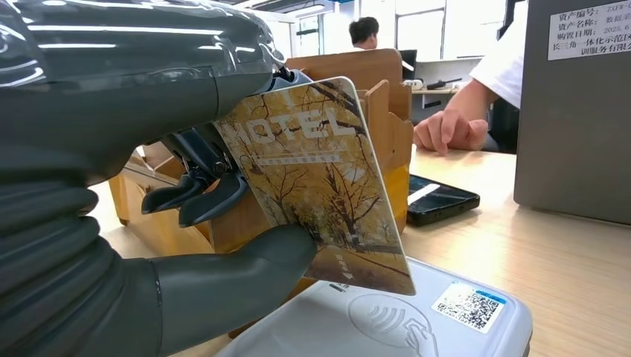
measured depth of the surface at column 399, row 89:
0.243 m
